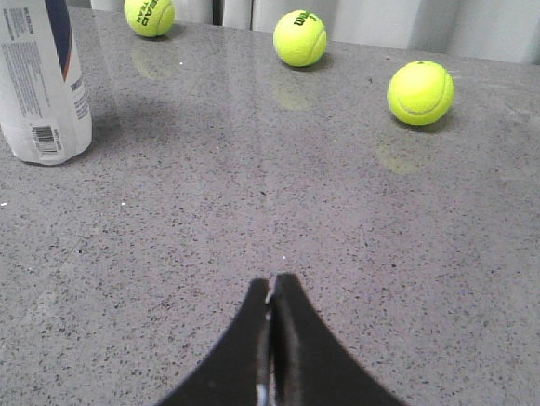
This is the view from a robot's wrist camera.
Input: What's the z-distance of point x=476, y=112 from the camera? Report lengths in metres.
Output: Estimated at 0.527 metres.
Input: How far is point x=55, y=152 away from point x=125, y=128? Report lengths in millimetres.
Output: Looks like 82 millimetres.
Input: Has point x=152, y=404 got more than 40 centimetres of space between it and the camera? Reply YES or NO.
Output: NO
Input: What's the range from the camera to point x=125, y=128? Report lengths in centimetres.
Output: Its depth is about 46.7 centimetres.
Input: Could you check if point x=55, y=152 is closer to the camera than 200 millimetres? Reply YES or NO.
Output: NO
